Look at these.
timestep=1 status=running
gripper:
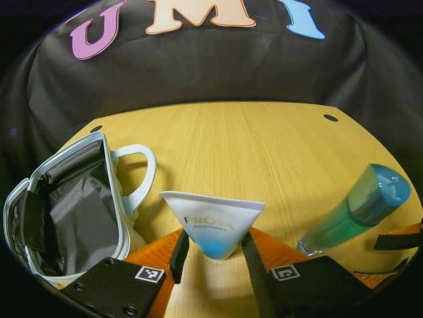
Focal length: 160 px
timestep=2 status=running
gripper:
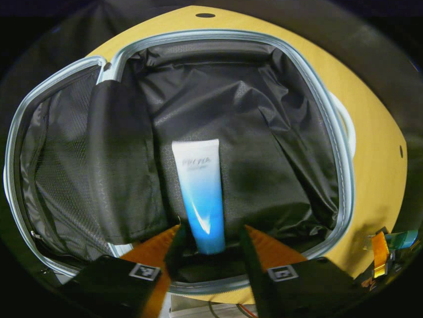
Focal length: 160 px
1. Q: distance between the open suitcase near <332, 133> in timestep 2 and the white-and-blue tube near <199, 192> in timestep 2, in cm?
About 15.7 centimeters, straight-line.
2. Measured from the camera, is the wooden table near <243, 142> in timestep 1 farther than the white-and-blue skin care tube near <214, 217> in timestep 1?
Yes
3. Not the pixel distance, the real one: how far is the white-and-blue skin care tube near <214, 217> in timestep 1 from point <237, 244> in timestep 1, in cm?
They're about 5.4 centimeters apart.
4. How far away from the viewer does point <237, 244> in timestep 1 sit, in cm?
I'd estimate 10.7 centimeters.
